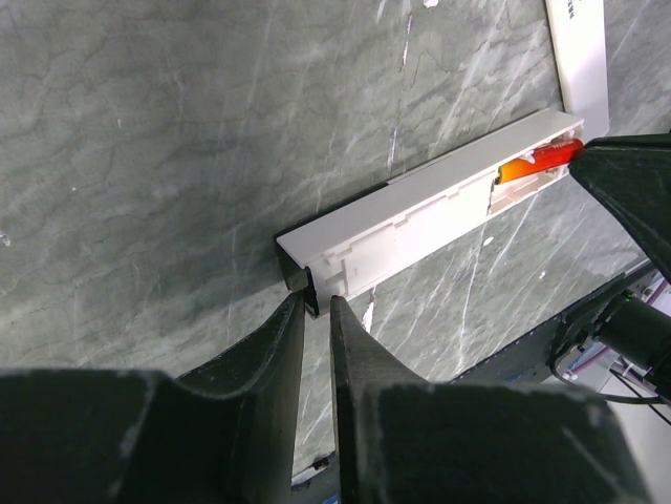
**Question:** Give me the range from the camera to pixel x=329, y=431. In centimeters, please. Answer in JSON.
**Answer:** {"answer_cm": 25.2}

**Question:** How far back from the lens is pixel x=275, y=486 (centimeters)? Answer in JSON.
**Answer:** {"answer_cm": 8.4}

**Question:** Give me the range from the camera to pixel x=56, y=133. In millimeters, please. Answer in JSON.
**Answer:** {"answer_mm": 95}

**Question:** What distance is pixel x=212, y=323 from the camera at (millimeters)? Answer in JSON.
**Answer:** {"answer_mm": 153}

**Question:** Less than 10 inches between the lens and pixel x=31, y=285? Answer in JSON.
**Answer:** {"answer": true}

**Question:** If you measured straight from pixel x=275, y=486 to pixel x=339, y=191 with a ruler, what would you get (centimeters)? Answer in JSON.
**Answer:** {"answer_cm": 10.1}

